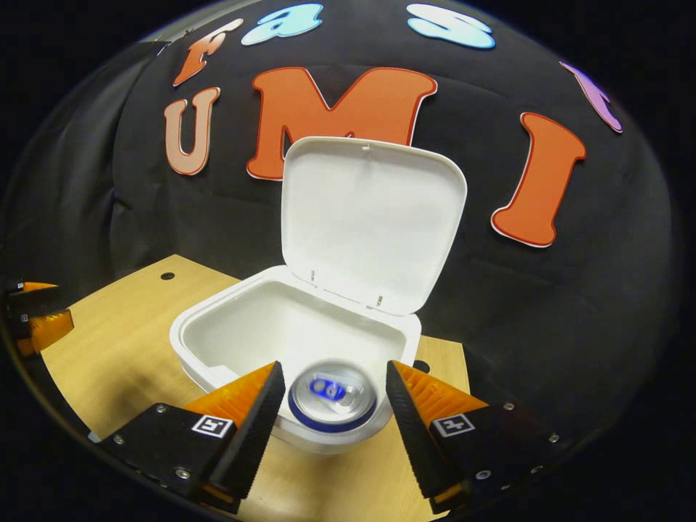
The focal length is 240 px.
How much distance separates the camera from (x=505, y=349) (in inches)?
19.38

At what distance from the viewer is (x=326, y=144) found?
20.1cm

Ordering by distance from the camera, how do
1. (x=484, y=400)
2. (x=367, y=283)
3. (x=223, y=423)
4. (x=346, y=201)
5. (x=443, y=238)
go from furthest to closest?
(x=484, y=400)
(x=367, y=283)
(x=346, y=201)
(x=443, y=238)
(x=223, y=423)

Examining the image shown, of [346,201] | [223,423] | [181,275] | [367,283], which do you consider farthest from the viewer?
[181,275]

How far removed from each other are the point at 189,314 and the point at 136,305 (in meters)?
0.548

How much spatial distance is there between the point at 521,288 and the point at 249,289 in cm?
52.0

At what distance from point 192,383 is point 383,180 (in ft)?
1.682

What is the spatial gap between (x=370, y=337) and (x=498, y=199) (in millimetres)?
335

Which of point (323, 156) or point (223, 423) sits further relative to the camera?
point (323, 156)

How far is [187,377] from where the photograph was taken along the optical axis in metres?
0.333

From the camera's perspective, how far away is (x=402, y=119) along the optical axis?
30.4cm

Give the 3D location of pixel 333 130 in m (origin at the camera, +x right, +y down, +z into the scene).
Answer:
(-0.022, -0.257, 0.345)

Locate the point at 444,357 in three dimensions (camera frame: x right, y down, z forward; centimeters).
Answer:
(26.4, 28.9, 53.4)

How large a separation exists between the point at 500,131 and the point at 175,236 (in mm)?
1007

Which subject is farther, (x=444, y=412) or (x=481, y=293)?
(x=481, y=293)

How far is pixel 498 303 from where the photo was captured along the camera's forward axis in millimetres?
445

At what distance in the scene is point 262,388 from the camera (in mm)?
98

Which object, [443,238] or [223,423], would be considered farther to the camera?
[443,238]

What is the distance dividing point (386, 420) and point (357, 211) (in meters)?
0.207

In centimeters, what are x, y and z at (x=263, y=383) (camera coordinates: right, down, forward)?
(-4.5, 7.5, 10.3)

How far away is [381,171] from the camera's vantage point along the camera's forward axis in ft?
0.635

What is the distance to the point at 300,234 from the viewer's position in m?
0.270

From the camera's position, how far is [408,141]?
32.5 centimetres
